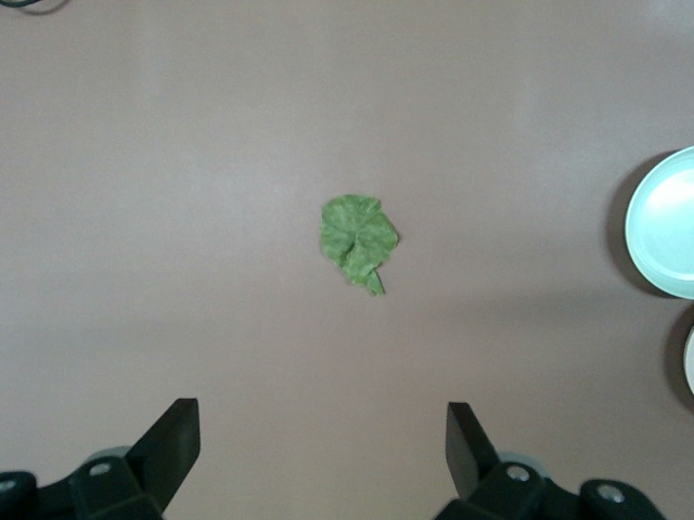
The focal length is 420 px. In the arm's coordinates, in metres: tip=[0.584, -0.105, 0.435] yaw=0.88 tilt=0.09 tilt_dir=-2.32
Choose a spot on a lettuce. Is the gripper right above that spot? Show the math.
Lettuce: pixel (357, 239)
Where the gripper would land: (371, 282)
Error right in the picture ≈ -0.018 m
Error up in the picture ≈ 0.061 m
Picture right, in the arm's axes = (cos(yaw), sin(yaw)) = (cos(0.88), sin(0.88)) = (0.637, 0.771)
Picture up, in the arm's axes = (-sin(yaw), cos(yaw)) = (-0.771, 0.637)
Move = error right × picture right + error up × picture up = -0.018 × (0.637, 0.771) + 0.061 × (-0.771, 0.637) = (-0.058, 0.025) m
Target = tip + move = (0.584, -0.105) + (-0.058, 0.025) = (0.526, -0.080) m
Length of the move = √((-0.058)² + 0.025²) = 0.063 m
Lined up (within 0.02 m)? 0.063 ≥ 0.02, so no
